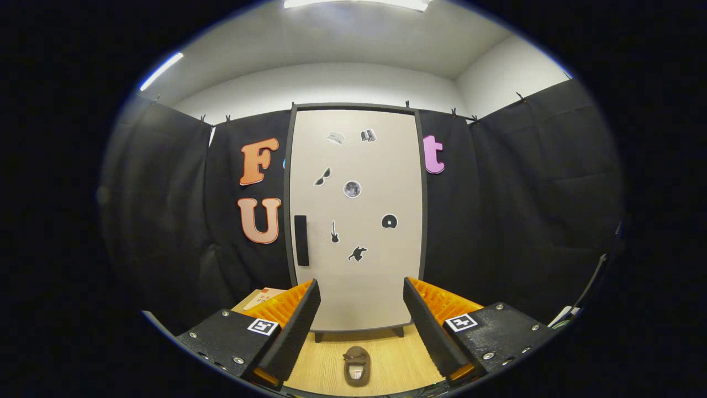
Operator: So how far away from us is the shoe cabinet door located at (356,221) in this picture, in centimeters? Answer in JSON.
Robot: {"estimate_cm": 45.0}
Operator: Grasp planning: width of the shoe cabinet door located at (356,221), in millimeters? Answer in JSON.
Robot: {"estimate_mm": 371}
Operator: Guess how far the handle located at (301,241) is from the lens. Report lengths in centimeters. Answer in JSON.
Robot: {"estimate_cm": 41.2}
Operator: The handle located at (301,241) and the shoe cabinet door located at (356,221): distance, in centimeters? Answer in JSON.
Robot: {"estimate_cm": 14.6}
